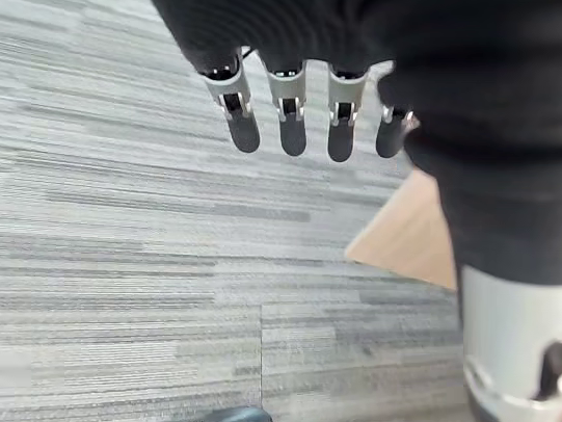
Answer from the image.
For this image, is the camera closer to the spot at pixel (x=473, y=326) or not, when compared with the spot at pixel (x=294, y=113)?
Yep.

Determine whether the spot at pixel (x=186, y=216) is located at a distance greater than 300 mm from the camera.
Yep.

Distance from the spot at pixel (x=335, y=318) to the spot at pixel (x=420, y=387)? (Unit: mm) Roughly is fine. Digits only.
203

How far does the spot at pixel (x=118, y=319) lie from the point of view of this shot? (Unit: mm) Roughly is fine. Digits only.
503

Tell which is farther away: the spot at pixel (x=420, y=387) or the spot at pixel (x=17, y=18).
spot at pixel (x=17, y=18)

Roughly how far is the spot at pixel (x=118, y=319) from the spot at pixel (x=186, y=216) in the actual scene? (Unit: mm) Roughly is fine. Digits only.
206

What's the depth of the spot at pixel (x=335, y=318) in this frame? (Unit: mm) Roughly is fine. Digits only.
596

